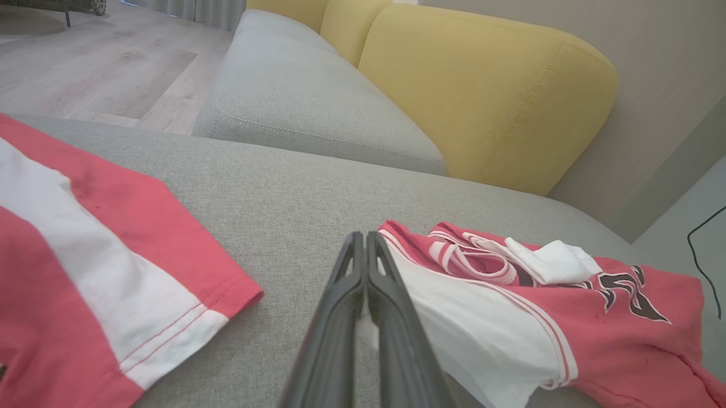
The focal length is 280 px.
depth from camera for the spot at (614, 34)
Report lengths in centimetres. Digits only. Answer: 66.6
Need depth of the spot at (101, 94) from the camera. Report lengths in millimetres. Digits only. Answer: 1023
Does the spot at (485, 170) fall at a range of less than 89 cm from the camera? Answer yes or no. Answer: yes
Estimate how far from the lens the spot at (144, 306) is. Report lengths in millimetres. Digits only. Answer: 133
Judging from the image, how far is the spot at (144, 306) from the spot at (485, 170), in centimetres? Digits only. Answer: 68.7
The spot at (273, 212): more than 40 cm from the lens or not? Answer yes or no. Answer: no
